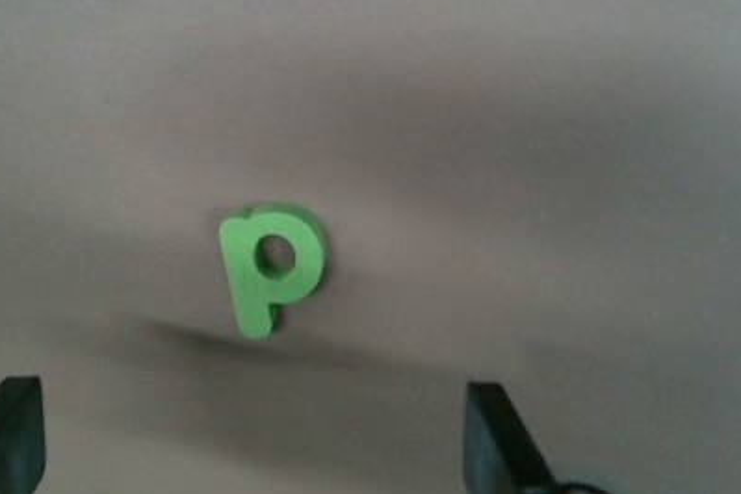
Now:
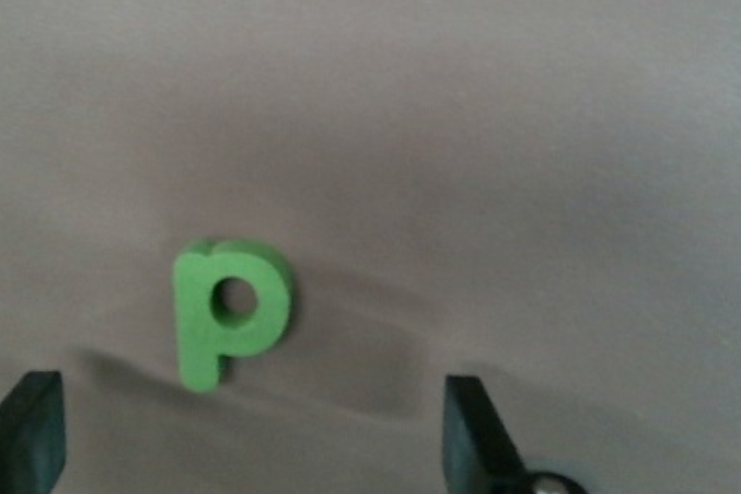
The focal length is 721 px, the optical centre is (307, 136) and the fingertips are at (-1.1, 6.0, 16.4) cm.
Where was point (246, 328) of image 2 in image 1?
[288, 278]
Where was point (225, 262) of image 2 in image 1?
[263, 223]
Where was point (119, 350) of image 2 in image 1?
[183, 309]
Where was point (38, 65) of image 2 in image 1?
[81, 78]
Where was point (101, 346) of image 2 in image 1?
[167, 307]
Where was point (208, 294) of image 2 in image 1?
[252, 251]
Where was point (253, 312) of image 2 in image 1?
[293, 264]
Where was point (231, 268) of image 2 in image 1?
[268, 227]
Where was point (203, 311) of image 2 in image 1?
[249, 266]
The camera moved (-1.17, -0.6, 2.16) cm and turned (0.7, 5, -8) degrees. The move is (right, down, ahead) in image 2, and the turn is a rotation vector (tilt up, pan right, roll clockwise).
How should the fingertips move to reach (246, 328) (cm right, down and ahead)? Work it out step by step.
Same point in image 1: (288, 278)
Lens distortion: small
Without the rotation = (288, 278) rotated by (-0.7, -5, 8) degrees = (204, 280)
Disparity in y = 280 - 328 = -48 px
Pixels from centre = 280 - 136 = 144 px
Depth = (focal length * move down - pixels from centre * move ahead) / disparity = (721 * (-0.6) - 144 * 2.16) / (-48) = (-432.6 - 311.04) / (-48) = -743.64 / (-48) = 15.5 cm
Right of the camera = (x - centre x) * depth / focal length = (246 - 307) * 15.5 / 721 = -1.3 cm
Down from the camera = (y - centre y) * depth / focal length = (328 - 136) * 15.5 / 721 = 4.1 cm
Offset = (right, down, depth) - fingertips = (-1.3, 4.1, 15.5) - (-1.1, 6.0, 16.4) = (-0.2, -1.9, -0.9) cm
Would closing now pinch that exact spot? no
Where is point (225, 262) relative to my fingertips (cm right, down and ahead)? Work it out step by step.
Same point in image 1: (263, 223)
Lens distortion: small
Without the rotation = (263, 223) rotated by (-0.7, -5, 8) degrees = (187, 221)
Disparity in y = 221 - 262 = -41 px
Pixels from centre = 221 - 136 = 85 px
Depth = (focal length * move down - pixels from centre * move ahead) / disparity = (721 * (-0.6) - 85 * 2.16) / (-41) = (-432.6 - 183.6) / (-41) = -616.2 / (-41) = 15.0 cm
Right of the camera = (x - centre x) * depth / focal length = (225 - 307) * 15.0 / 721 = -1.7 cm
Down from the camera = (y - centre y) * depth / focal length = (262 - 136) * 15.0 / 721 = 2.6 cm
Offset = (right, down, depth) - fingertips = (-1.7, 2.6, 15.0) - (-1.1, 6.0, 16.4) = (-0.6, -3.4, -1.4) cm
Would closing now pinch that exact spot? no
